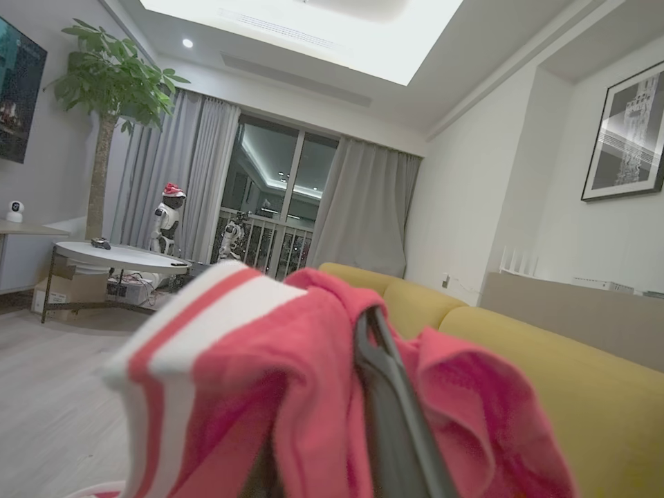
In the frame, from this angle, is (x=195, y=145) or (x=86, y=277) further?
(x=195, y=145)

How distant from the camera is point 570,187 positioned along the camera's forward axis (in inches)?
71.06

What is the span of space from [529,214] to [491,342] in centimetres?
104.3

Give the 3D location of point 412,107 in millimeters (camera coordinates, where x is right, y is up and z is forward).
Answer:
(800, 1400, 3370)

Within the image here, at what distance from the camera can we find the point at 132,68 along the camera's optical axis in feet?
8.783

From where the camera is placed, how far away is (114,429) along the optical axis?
123.0cm

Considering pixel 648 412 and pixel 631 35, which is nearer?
pixel 648 412

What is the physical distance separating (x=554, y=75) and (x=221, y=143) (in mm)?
3009

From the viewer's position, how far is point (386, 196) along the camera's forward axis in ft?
11.994

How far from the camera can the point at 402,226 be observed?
364.6 cm

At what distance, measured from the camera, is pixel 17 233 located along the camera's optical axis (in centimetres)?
185.8

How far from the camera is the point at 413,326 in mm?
1953

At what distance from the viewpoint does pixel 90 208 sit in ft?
8.431

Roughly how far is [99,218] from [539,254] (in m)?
3.003

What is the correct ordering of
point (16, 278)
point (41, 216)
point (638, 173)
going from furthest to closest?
1. point (41, 216)
2. point (16, 278)
3. point (638, 173)

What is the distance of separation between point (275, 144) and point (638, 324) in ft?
12.109

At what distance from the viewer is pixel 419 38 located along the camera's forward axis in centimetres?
252.6

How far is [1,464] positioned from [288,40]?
3223 mm

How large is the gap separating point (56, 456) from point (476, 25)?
2.943 meters

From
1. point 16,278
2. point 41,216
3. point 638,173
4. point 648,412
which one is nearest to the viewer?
point 648,412

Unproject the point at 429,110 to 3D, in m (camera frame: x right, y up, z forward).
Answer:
(0.956, 1.350, 3.307)

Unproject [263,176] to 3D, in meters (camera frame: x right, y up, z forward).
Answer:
(-0.776, 0.823, 3.976)

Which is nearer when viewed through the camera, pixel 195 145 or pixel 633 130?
pixel 633 130
